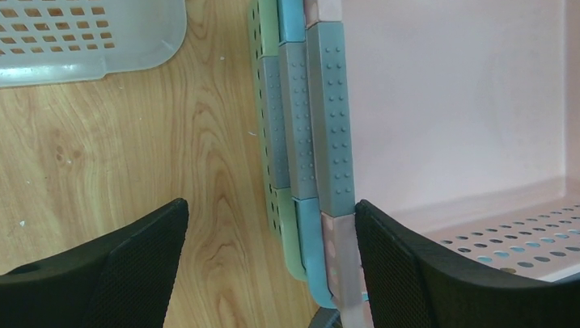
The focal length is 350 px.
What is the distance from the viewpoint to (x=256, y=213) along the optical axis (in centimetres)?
29.7

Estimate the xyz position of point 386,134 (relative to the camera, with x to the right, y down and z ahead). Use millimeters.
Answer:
(72, -22, 264)

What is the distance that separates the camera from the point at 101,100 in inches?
9.64

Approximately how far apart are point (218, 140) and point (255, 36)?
85 millimetres

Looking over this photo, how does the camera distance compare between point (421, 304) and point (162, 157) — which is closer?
point (421, 304)

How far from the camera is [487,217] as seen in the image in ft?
0.951

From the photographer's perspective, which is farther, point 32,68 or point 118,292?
point 32,68

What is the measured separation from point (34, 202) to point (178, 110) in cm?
11.7

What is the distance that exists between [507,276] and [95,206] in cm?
25.8

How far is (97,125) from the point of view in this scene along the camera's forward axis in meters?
0.245

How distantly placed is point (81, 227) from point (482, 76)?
33.4cm

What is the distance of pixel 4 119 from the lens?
22.5 centimetres

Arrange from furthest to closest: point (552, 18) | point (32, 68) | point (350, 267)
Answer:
point (552, 18) → point (32, 68) → point (350, 267)

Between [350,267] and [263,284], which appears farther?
[263,284]

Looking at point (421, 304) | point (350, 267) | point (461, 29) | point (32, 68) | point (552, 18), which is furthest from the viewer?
point (552, 18)

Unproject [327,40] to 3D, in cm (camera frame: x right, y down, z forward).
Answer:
(1.5, -5.1, 14.3)

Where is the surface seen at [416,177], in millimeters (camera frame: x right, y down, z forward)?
(99, 10, 275)

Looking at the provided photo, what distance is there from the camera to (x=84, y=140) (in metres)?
0.243

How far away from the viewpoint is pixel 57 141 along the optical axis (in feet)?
0.779

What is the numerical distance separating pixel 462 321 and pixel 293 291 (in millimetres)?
273

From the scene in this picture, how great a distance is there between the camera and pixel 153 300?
111mm

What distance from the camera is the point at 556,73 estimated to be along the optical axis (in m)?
0.314

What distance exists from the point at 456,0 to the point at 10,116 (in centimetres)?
33.5
